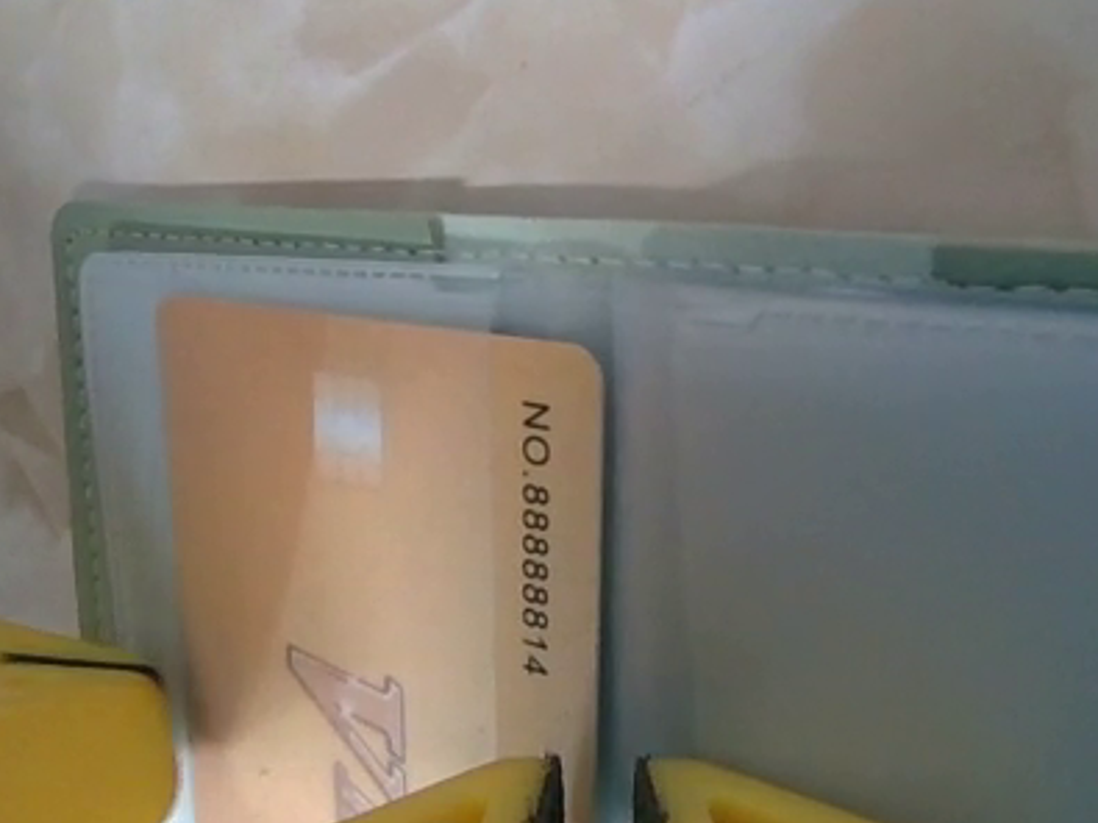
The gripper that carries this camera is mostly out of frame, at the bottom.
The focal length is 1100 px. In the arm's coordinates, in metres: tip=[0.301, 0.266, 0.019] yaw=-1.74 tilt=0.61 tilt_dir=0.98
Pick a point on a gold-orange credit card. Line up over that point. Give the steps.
Gold-orange credit card: at (376, 524)
Spot straight below the gripper: (625, 791)
Gap right in the image ≈ -0.028 m
Gap up in the image ≈ 0.021 m
Image right, in the arm's axes = (cos(yaw), sin(yaw)) = (cos(-1.74), sin(-1.74)) = (-0.168, -0.986)
Image up, in the arm's axes = (-sin(yaw), cos(yaw)) = (0.986, -0.168)
Move = gap right × image right + gap up × image up = -0.028 × (-0.168, -0.986) + 0.021 × (0.986, -0.168) = (0.025, 0.024) m
New position = tip + move = (0.301, 0.266) + (0.025, 0.024) = (0.326, 0.290) m
Length of the move = √(0.025² + 0.024²) = 0.035 m
Lined up already (within 0.02 m)? 0.035 ≥ 0.02, so no
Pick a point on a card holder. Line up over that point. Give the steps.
Card holder: at (262, 229)
Spot straight below the gripper: (625, 791)
Gap right in the image ≈ -0.046 m
Gap up in the image ≈ 0.048 m
Image right, in the arm's axes = (cos(yaw), sin(yaw)) = (cos(-1.74), sin(-1.74)) = (-0.168, -0.986)
Image up, in the arm's axes = (-sin(yaw), cos(yaw)) = (0.986, -0.168)
Move = gap right × image right + gap up × image up = -0.046 × (-0.168, -0.986) + 0.048 × (0.986, -0.168) = (0.055, 0.037) m
New position = tip + move = (0.301, 0.266) + (0.055, 0.037) = (0.356, 0.303) m
Length of the move = √(0.055² + 0.037²) = 0.066 m
Lined up already (within 0.02 m)? 0.066 ≥ 0.02, so no
